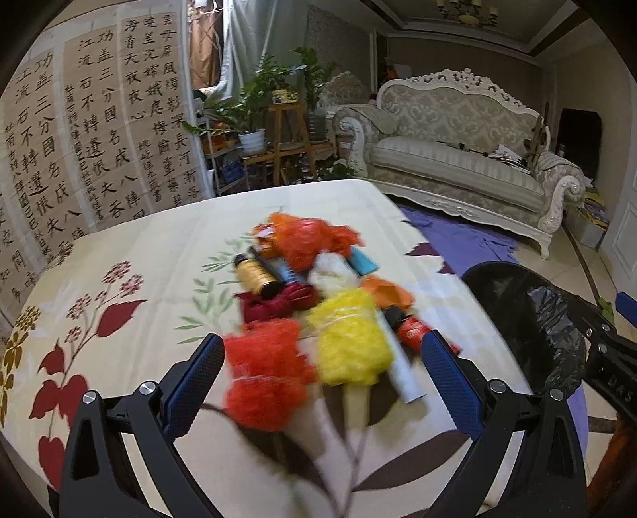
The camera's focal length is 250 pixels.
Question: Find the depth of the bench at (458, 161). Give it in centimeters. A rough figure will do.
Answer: Roughly 129 cm from the viewpoint.

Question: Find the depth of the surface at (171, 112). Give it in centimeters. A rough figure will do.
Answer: Roughly 79 cm from the viewpoint.

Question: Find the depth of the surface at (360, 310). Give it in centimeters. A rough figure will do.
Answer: Roughly 16 cm from the viewpoint.

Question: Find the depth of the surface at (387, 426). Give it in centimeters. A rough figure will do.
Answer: Roughly 14 cm from the viewpoint.

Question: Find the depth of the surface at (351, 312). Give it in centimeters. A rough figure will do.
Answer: Roughly 16 cm from the viewpoint.

